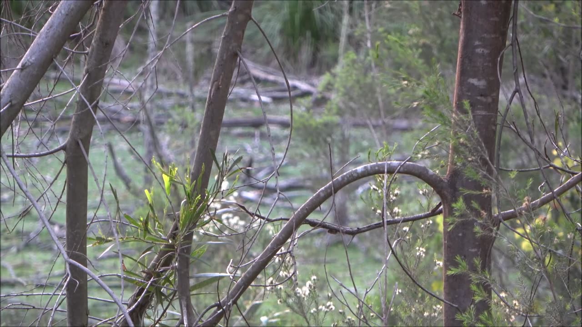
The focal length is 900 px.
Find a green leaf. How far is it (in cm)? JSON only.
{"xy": [208, 281], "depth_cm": 284.2}
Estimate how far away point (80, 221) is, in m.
2.721
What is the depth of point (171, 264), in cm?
281.3
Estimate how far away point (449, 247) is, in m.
2.972
